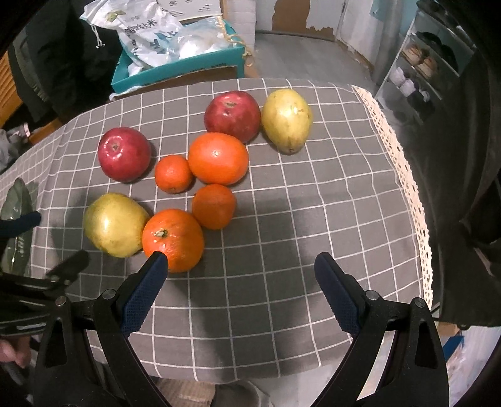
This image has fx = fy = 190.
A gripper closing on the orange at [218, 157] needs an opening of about 6.3 cm.
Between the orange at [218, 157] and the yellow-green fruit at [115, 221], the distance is 11.9 cm.
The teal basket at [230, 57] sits 37.3 cm from the camera.
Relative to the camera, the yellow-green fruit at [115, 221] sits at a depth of 15.7 cm.
